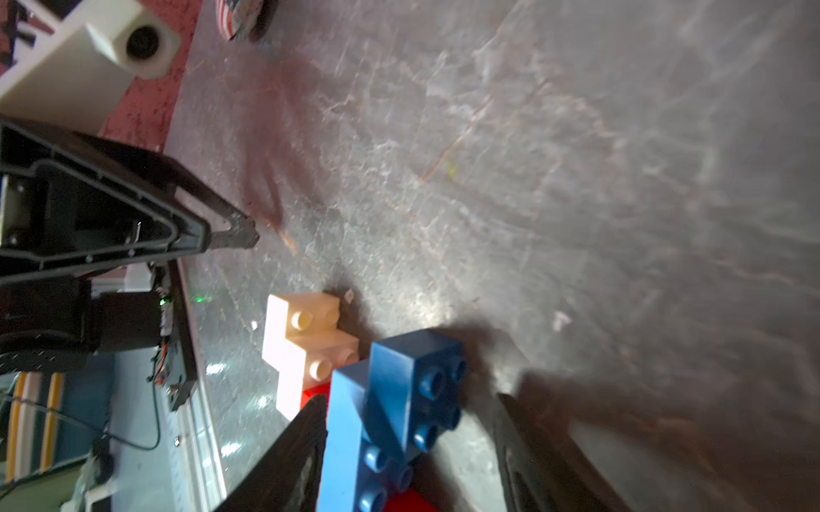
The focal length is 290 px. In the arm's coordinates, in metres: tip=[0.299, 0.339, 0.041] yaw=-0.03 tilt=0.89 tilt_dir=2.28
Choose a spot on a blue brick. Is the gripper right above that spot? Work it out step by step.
Blue brick: at (417, 361)
Spot straight below the gripper: (407, 415)
Gap right in the image ≈ 0.006 m
Gap up in the image ≈ 0.017 m
Image right, in the arm's axes = (cos(yaw), sin(yaw)) = (cos(-0.03), sin(-0.03)) = (1.000, -0.030)
Image up, in the arm's axes = (-sin(yaw), cos(yaw)) = (0.030, 1.000)
Move = gap right * image right + gap up * image up = 0.006 * (1.000, -0.030) + 0.017 * (0.030, 1.000) = (0.007, 0.017) m
New position = tip + move = (0.299, 0.339) + (0.007, 0.017) = (0.306, 0.356) m
Length of the move = sqrt(0.007^2 + 0.017^2) = 0.018 m
Lined up (within 0.02 m)? 0.018 < 0.02, so yes
